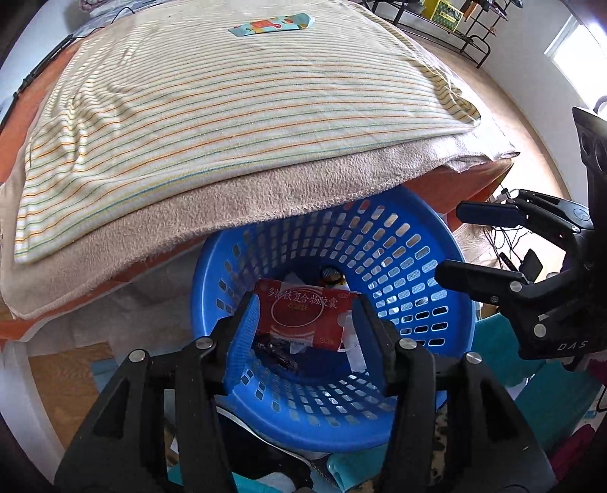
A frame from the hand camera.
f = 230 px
Q: So how far is the spot at pixel (307, 69) from the spot at pixel (213, 213), in cm? Reply in plain English.
A: Best guess: 15.4cm.
Q: For this image, determine the depth of the red medicine box. Report lengths in cm. Reply in plain English. If it isn't there, say "absent".
A: I'd estimate 30.1cm.
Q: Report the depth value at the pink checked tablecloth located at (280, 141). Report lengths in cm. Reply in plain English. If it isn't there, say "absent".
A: absent
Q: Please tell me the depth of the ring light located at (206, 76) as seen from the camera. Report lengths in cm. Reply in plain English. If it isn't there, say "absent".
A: absent
Q: Is the spot at pixel (187, 330) nearer to the camera than the striped cloth located at (213, 113), or the other way round? Reply in plain English. If it isn't there, say "absent".
A: The striped cloth located at (213, 113) is nearer the lens.
Q: Find a blue perforated basket and give the pixel. If it isn't there, say "absent".
A: (417, 265)
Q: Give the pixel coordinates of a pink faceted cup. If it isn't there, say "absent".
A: absent
Q: Could you estimate how far the spot at pixel (280, 126) is from the camera, in cm? Reply in plain English.
A: I'd say 13.6cm.
